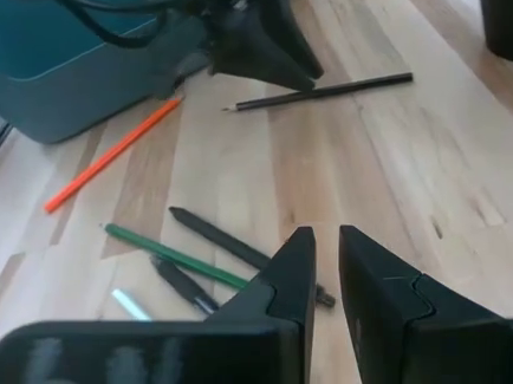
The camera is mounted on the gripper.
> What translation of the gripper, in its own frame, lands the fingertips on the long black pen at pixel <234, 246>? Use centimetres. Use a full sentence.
I can touch the long black pen at pixel <234, 246> with my fingertips by moving 4.5cm left, 7.3cm down and 11.6cm forward.
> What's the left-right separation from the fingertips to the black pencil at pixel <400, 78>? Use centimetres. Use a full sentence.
To line the gripper up with the black pencil at pixel <400, 78>, it needs to move 8.4cm right.
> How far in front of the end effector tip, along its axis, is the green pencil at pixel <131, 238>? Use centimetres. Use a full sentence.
Only counting the approach direction, the green pencil at pixel <131, 238> is forward of the fingertip plane by 14.6cm.
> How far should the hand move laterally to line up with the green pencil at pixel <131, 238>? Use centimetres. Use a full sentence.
Centering the tool tip on the green pencil at pixel <131, 238> calls for a sideways translation of 12.4cm left.
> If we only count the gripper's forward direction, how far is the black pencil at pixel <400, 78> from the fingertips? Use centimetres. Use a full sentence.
Only counting the approach direction, the black pencil at pixel <400, 78> is forward of the fingertip plane by 24.1cm.
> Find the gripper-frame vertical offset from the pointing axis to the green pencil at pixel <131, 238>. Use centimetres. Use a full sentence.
For the arm to point straight at the green pencil at pixel <131, 238>, its up/down shift in the tool frame is 8.5cm down.
